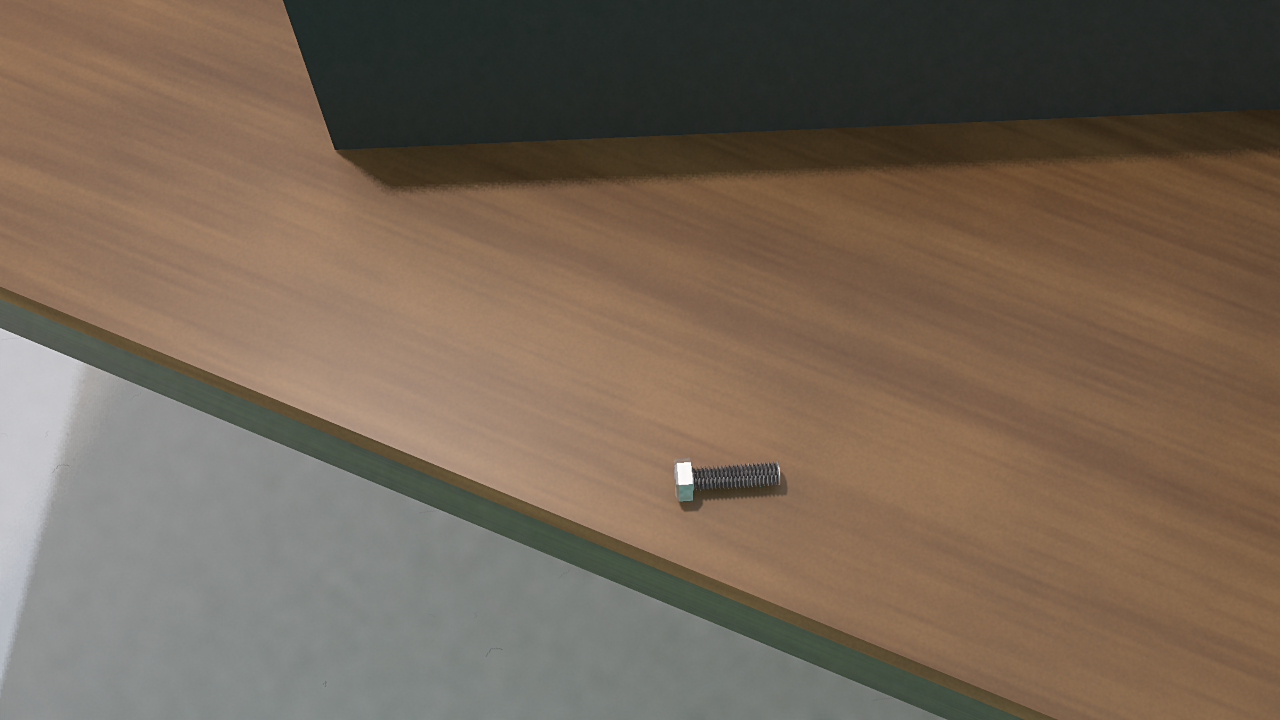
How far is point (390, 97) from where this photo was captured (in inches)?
13.79

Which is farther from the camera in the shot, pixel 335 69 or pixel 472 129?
pixel 472 129

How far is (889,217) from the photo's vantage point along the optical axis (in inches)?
14.35

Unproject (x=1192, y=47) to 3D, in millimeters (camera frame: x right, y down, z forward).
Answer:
(113, -64, 347)

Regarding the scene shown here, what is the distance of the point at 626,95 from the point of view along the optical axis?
35.4 cm

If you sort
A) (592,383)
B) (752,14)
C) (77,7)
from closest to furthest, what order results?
(752,14), (592,383), (77,7)

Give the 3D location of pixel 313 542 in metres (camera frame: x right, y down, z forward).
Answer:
(-0.185, 0.104, 0.963)

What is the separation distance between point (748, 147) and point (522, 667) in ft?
2.01

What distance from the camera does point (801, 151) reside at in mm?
370

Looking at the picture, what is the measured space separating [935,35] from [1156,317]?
7.7cm

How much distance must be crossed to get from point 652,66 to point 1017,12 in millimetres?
73

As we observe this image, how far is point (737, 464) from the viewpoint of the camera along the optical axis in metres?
0.34

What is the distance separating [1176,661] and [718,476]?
0.10 metres

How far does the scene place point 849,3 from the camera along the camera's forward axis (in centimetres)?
32.6

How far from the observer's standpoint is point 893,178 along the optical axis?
0.37 metres

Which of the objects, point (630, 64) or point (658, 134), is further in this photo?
point (658, 134)

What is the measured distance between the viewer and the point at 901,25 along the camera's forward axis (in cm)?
33.4

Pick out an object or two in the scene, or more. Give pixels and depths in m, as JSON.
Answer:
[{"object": "bolt", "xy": [721, 476], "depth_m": 0.338}]
